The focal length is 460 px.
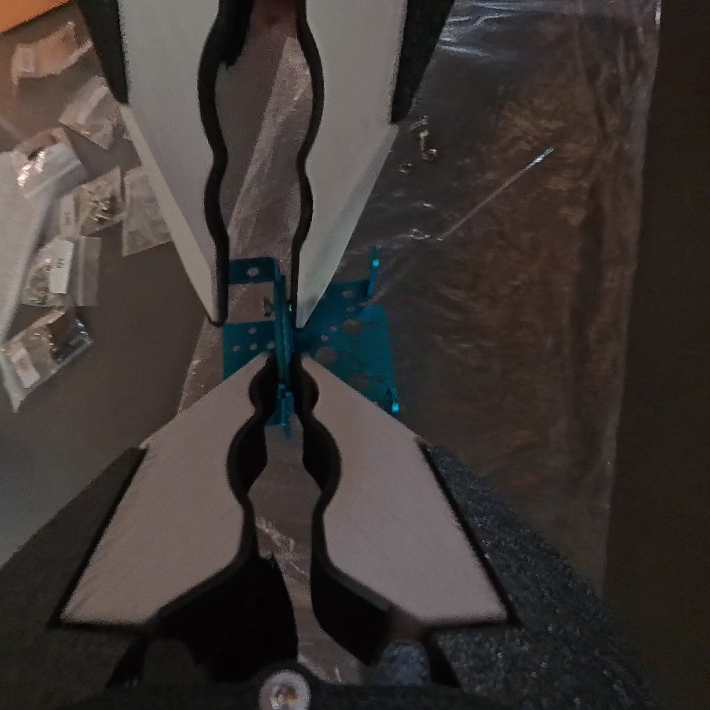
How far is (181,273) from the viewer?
0.774ft

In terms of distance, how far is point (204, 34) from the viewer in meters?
0.11

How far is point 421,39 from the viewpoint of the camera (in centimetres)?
12.2

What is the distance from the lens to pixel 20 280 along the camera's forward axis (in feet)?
0.85

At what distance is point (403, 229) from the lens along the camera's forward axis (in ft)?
0.70

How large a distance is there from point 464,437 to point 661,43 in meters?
0.18

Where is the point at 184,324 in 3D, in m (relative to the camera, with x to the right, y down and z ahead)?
(-0.088, -0.014, 0.224)

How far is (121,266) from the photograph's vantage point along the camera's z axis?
0.811 feet

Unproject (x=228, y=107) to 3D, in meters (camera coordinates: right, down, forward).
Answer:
(-0.074, -0.138, 0.268)

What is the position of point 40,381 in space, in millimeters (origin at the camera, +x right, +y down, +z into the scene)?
(-172, 15, 228)

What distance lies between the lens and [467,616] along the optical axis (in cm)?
6.3

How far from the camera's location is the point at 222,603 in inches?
2.48

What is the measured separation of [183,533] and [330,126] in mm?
106

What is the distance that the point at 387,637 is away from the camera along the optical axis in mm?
65
